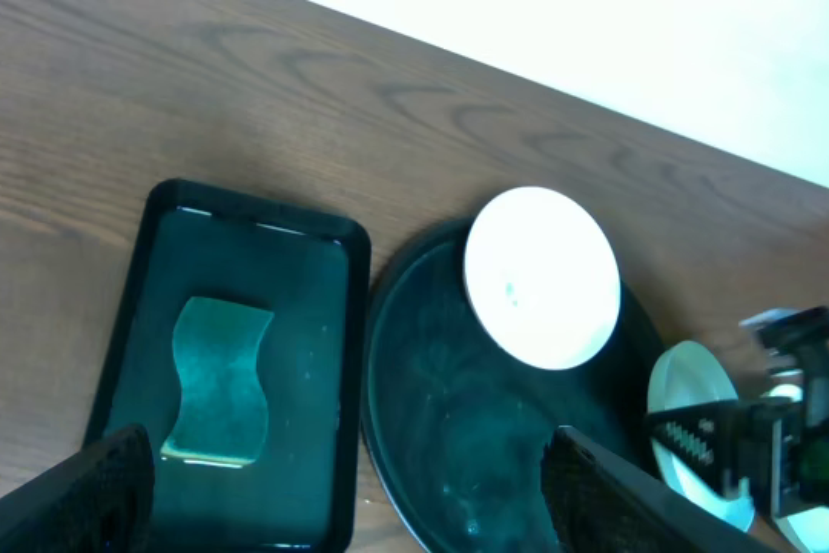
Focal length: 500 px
Is the gap between the gripper fingertips and the green sponge larger than 6 inches, measured in a straight line? (Y/N) Y
Which side of the round tray at pixel [465, 409] are the gripper jaws on in the image, right or left? Left
